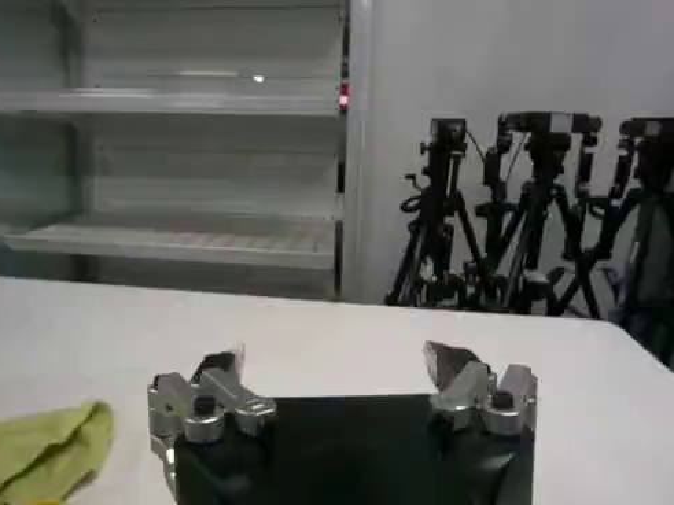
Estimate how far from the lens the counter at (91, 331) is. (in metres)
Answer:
0.55
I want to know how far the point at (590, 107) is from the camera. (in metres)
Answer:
1.52
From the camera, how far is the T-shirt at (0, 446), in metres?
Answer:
0.34
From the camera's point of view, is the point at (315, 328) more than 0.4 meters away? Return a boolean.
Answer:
True
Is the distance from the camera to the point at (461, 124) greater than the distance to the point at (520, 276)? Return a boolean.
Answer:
False
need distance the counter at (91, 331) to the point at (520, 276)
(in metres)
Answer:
1.04
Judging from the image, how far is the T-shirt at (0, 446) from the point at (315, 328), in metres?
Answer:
0.34
